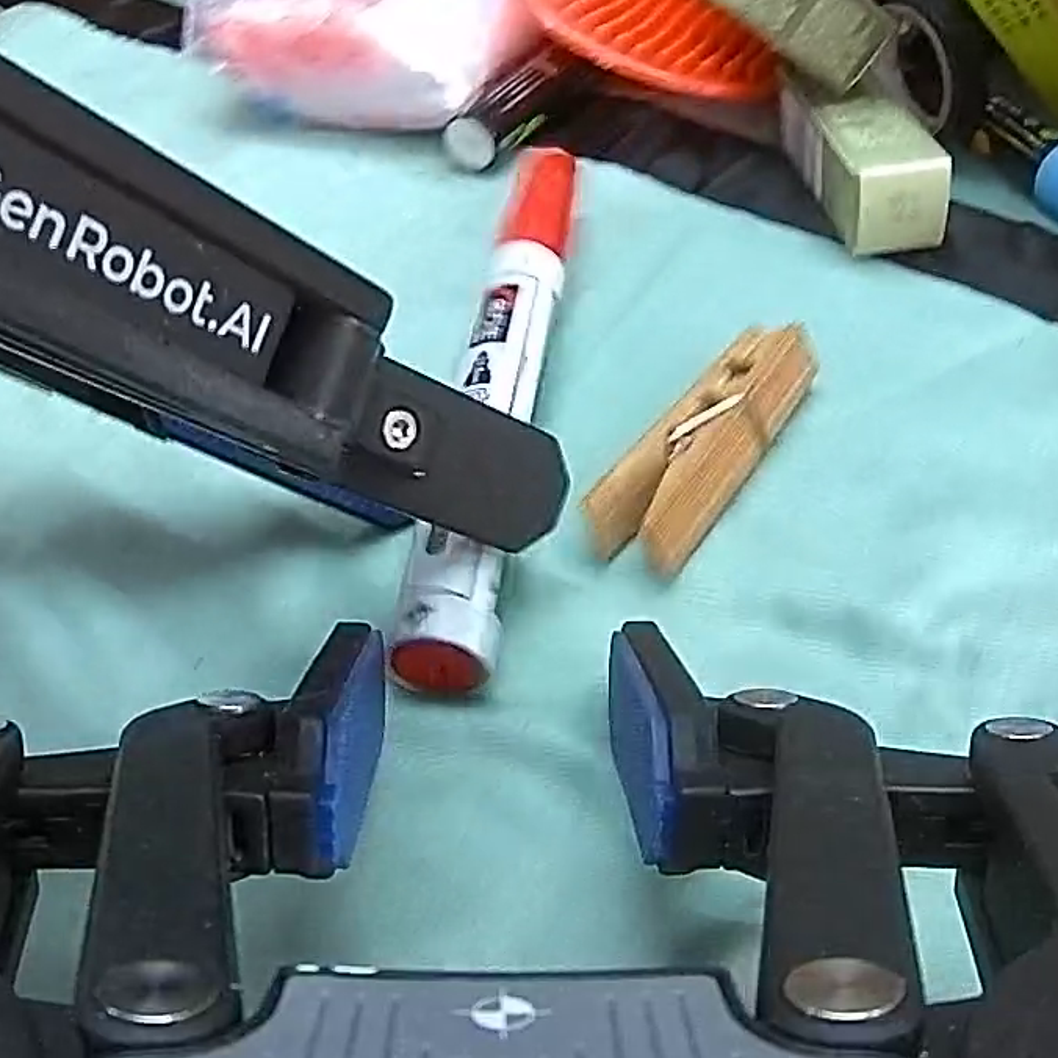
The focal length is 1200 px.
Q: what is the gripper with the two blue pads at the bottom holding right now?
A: nothing, it's open and empty
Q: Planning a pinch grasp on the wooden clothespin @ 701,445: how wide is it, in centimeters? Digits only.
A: 1.8
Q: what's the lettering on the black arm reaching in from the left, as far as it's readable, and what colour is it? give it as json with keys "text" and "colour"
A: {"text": "enRobot.AI", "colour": "white"}
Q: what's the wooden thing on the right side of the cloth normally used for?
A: pegging laundry on a line
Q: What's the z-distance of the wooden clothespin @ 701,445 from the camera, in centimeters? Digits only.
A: 19.4
